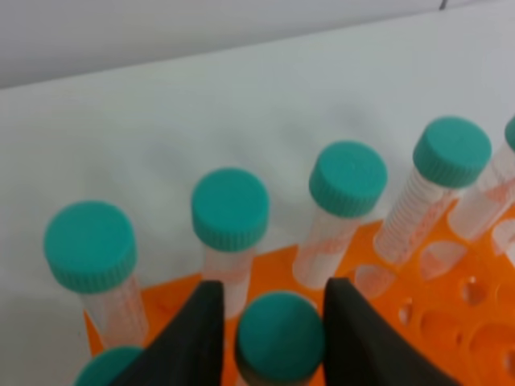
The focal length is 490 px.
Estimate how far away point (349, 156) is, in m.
0.14
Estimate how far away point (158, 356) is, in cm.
8.6
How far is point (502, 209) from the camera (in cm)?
18.3
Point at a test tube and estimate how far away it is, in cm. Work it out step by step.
Pixel: (280, 336)
Opposite edges: (236, 338), (324, 338)
Size in the image = 324 - 236 = 88 px
True size: about 1.9 cm
Distance from the camera = focal length * true size / size in the image = 490 * 1.9 / 88 = 10.6 cm
